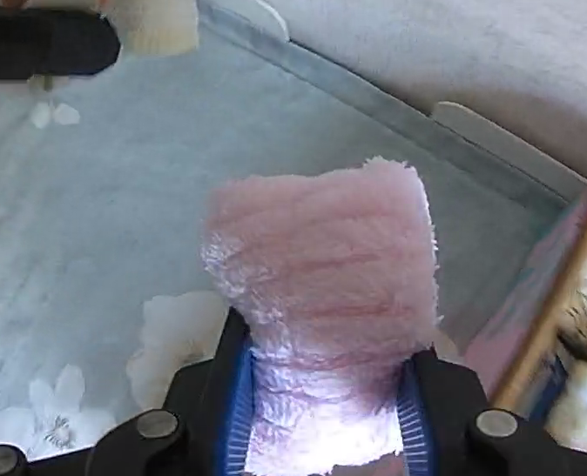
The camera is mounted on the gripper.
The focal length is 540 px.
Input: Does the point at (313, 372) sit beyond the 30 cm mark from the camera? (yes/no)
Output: no
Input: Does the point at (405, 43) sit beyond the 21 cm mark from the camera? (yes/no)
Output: yes
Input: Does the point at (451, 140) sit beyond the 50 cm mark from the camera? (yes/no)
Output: no
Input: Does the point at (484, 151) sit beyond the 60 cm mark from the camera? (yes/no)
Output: no
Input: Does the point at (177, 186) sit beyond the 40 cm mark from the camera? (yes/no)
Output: no
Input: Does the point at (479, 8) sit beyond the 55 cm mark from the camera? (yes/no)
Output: no
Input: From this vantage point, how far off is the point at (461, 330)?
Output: I'd say 28.5 cm.
